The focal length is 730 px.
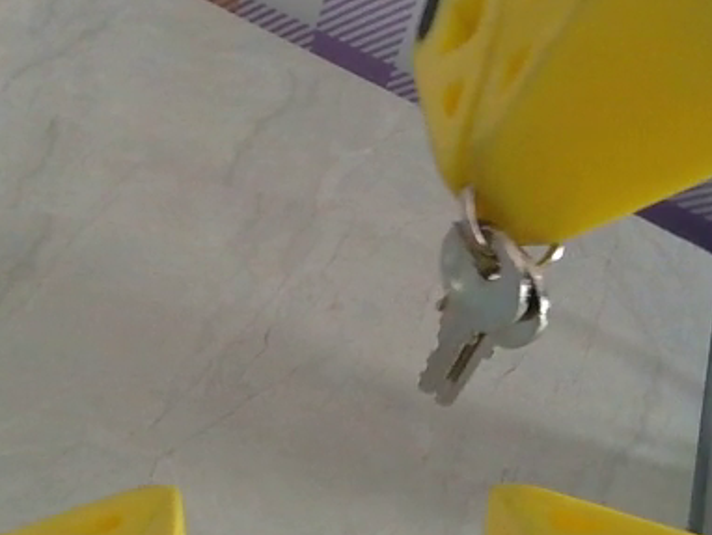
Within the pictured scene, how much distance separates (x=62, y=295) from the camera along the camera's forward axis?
388 mm

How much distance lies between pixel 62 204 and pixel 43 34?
0.660ft

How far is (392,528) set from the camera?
13.69 inches

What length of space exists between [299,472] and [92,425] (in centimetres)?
10.0

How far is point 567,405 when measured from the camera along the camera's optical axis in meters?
0.435

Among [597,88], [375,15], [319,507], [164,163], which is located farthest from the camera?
[375,15]

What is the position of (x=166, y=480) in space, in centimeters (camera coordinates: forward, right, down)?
(33.3, -8.6, 9.7)

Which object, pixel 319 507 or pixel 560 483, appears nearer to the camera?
pixel 319 507

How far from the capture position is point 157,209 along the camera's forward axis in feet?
1.492

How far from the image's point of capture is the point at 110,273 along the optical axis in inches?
16.08

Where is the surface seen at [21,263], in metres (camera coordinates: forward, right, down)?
(0.396, -0.185, -0.002)

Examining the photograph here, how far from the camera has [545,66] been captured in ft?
0.258

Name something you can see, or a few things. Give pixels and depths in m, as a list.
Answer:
- keys (485,312): 0.089 m

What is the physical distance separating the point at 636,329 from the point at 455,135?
0.454 meters

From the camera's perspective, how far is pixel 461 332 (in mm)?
93

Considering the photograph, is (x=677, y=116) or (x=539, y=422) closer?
(x=677, y=116)

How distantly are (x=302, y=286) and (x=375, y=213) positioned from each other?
96 mm

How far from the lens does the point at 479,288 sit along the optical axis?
0.089 metres
